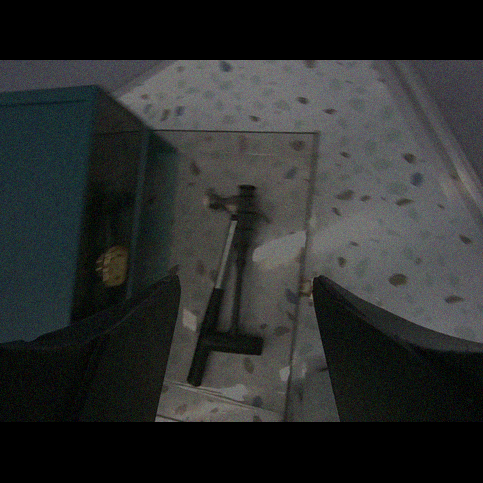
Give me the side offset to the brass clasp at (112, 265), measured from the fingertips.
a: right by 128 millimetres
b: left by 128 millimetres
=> b
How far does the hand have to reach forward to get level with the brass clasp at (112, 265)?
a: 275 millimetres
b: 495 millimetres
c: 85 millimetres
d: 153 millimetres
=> c
